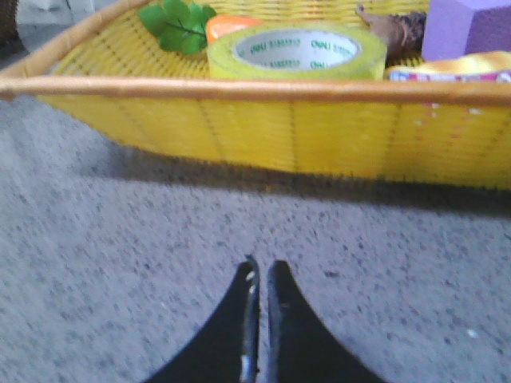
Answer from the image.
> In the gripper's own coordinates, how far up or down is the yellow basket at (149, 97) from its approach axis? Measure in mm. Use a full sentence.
The up/down offset of the yellow basket at (149, 97) from the tool axis, in gripper coordinates, is 43 mm up.
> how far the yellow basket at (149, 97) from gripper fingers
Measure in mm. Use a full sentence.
The separation between the fingertips and the yellow basket at (149, 97) measures 116 mm.
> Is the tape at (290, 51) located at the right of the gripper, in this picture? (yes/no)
yes
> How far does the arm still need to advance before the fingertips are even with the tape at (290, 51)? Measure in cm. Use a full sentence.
The tape at (290, 51) lies ahead of the gripper tips, along the gripper axis, by 21.1 cm.
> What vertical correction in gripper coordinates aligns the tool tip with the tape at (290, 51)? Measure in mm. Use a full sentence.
For the arm to point straight at the tape at (290, 51), its up/down shift in the gripper's frame is 60 mm up.
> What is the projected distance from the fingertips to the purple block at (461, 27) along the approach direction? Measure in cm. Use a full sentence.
The forward distance from the fingertips along the gripper's pointing direction to the purple block at (461, 27) is 20.3 cm.
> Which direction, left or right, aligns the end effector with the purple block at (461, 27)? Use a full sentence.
To grasp the purple block at (461, 27), the jaws have to slide right.
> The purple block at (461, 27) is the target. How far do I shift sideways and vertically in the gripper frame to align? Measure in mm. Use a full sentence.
The in-plane displacement from the gripper axis to the purple block at (461, 27) amounts to 148 mm right and 76 mm up.
